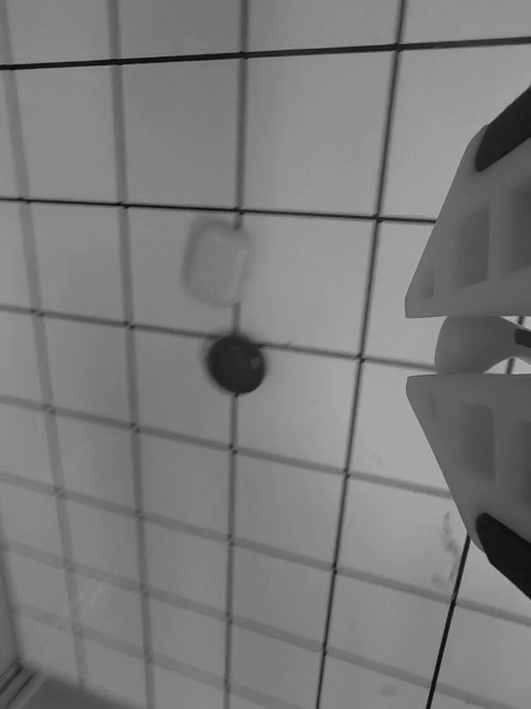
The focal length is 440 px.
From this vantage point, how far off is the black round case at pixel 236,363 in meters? 0.337 m
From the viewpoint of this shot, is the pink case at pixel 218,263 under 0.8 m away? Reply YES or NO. YES
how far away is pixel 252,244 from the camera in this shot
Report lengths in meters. 0.326 m
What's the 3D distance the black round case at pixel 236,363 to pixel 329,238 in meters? 0.115 m
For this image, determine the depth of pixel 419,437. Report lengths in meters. 0.329 m
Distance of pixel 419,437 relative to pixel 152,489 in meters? 0.259 m
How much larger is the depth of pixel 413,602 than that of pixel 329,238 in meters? 0.065 m
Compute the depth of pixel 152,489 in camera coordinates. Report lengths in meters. 0.428 m
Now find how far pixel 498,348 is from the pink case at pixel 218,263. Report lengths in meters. 0.251 m
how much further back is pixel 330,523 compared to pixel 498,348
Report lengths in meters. 0.287 m
